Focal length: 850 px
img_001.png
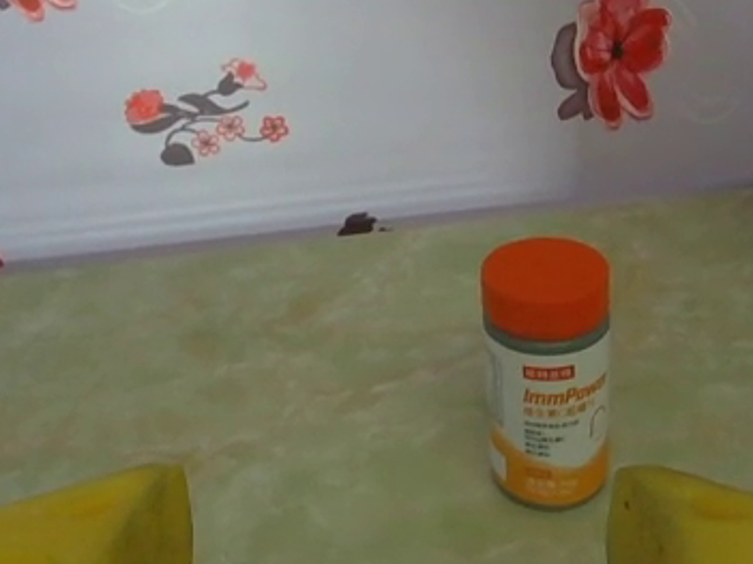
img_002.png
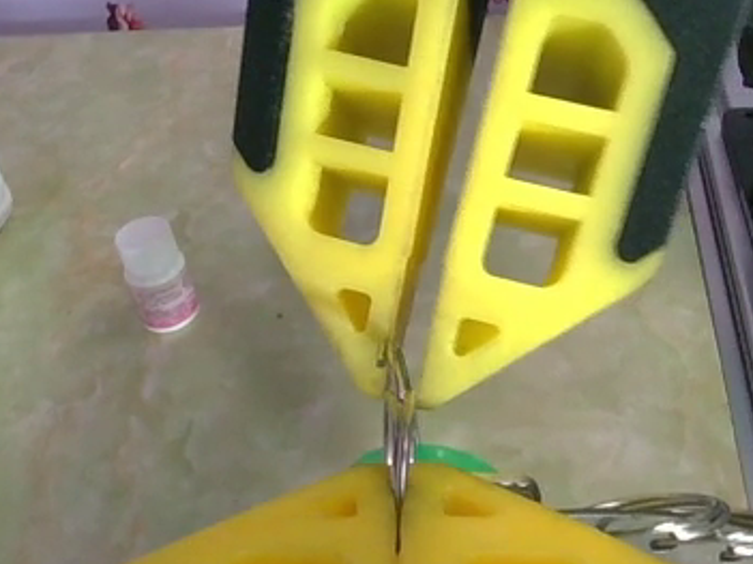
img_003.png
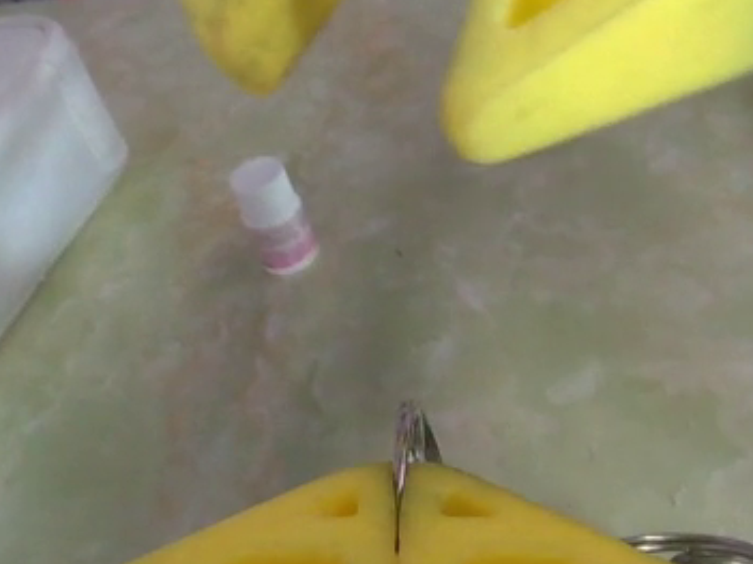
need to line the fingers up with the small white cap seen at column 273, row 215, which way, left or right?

left

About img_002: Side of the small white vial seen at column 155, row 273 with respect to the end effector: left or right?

left

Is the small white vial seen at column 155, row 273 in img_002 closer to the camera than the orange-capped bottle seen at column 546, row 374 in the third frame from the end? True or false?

false

